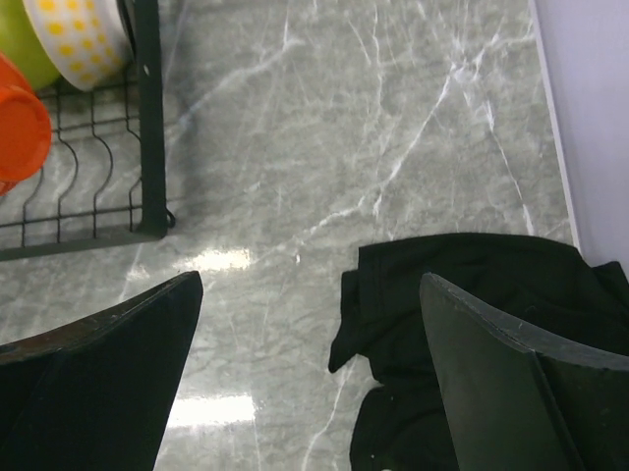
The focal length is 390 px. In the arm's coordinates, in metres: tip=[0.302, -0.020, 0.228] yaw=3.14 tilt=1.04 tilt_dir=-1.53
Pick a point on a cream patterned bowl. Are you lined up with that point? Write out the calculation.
Cream patterned bowl: pixel (82, 36)
Going straight down, the gripper lands at: (336, 291)
Error right in the picture ≈ -0.204 m
Error up in the picture ≈ 0.205 m
Picture right, in the arm's axes = (cos(yaw), sin(yaw)) = (cos(3.14), sin(3.14)) = (-1.000, 0.002)
Picture up, in the arm's axes = (-sin(yaw), cos(yaw)) = (-0.002, -1.000)
Move = error right × picture right + error up × picture up = -0.204 × (-1.000, 0.002) + 0.205 × (-0.002, -1.000) = (0.204, -0.205) m
New position = tip + move = (0.302, -0.020) + (0.204, -0.205) = (0.506, -0.225) m
Distance to move = √(0.204² + (-0.205)²) = 0.289 m
Lined up (within 0.02 m)? 0.289 ≥ 0.02, so no
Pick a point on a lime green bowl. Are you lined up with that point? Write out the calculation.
Lime green bowl: pixel (21, 46)
Going straight down, the gripper lands at: (336, 291)
Error right in the picture ≈ -0.266 m
Error up in the picture ≈ 0.206 m
Picture right, in the arm's axes = (cos(yaw), sin(yaw)) = (cos(3.14), sin(3.14)) = (-1.000, 0.002)
Picture up, in the arm's axes = (-sin(yaw), cos(yaw)) = (-0.002, -1.000)
Move = error right × picture right + error up × picture up = -0.266 × (-1.000, 0.002) + 0.206 × (-0.002, -1.000) = (0.266, -0.207) m
New position = tip + move = (0.302, -0.020) + (0.266, -0.207) = (0.568, -0.227) m
Distance to move = √(0.266² + (-0.207)²) = 0.337 m
Lined up (within 0.02 m)? 0.337 ≥ 0.02, so no
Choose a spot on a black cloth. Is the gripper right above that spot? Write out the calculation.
Black cloth: pixel (536, 279)
Going straight down, the gripper lands at: (336, 291)
Error right in the picture ≈ 0.175 m
Error up in the picture ≈ 0.010 m
Picture right, in the arm's axes = (cos(yaw), sin(yaw)) = (cos(3.14), sin(3.14)) = (-1.000, 0.002)
Picture up, in the arm's axes = (-sin(yaw), cos(yaw)) = (-0.002, -1.000)
Move = error right × picture right + error up × picture up = 0.175 × (-1.000, 0.002) + 0.010 × (-0.002, -1.000) = (-0.175, -0.010) m
New position = tip + move = (0.302, -0.020) + (-0.175, -0.010) = (0.127, -0.030) m
Distance to move = √((-0.175)² + (-0.010)²) = 0.175 m
Lined up (within 0.02 m)? 0.175 ≥ 0.02, so no
